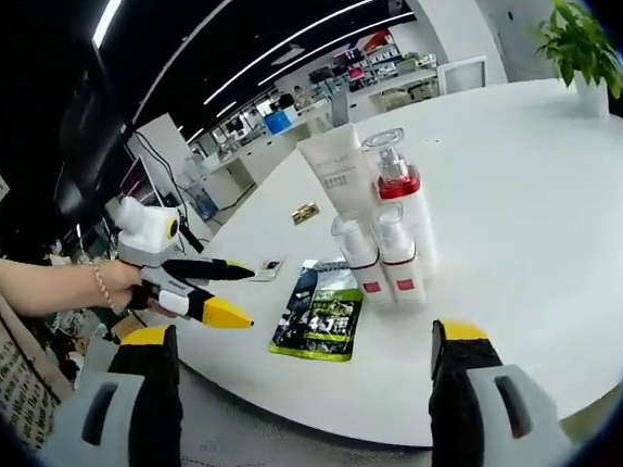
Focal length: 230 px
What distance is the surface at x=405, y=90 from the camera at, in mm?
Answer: 3200mm
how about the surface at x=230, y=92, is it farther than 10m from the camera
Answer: nope
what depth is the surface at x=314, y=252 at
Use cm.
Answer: 39cm
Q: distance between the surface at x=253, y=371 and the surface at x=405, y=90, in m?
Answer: 4.34m
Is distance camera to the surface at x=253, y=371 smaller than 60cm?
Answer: yep
